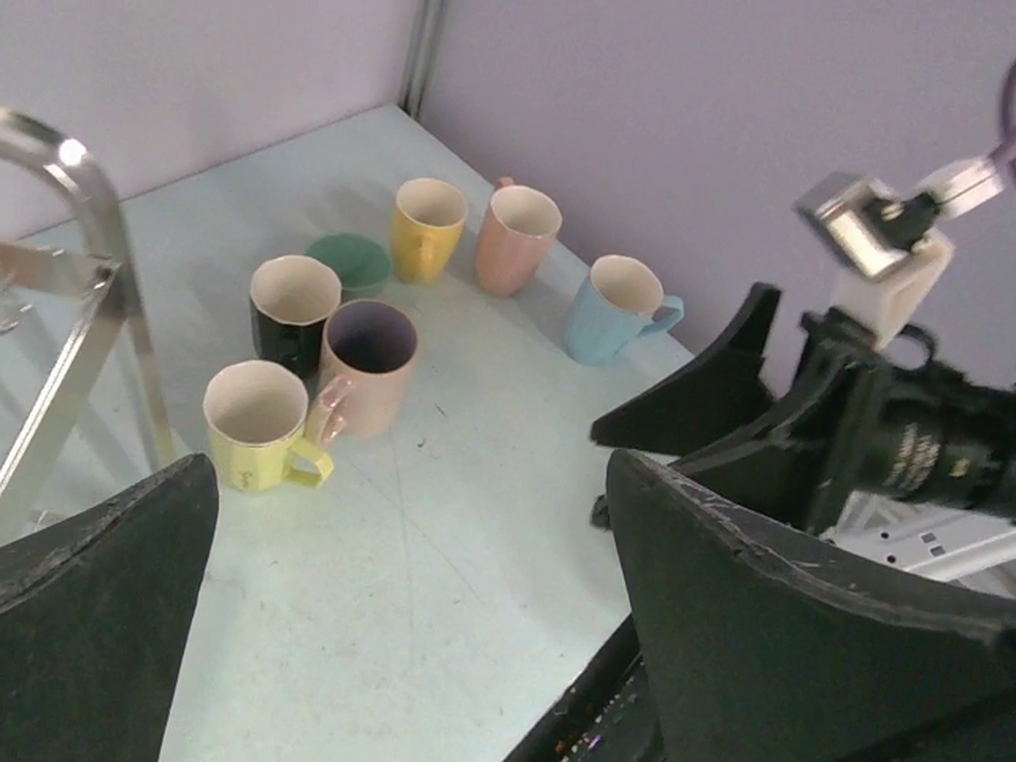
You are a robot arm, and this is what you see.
Mirror this picture across its vertical midline: is the black cup located at x=296, y=284 now right or left of centre?
Answer:
right
Reading the image from left to right, which do you come to first, the light blue cup located at x=619, y=300 or the pale yellow cup located at x=432, y=202?
Answer:
the pale yellow cup
Of the two sideways gaps around the black cup located at x=296, y=284, is the gap to the left border the larger one?
Answer:
no
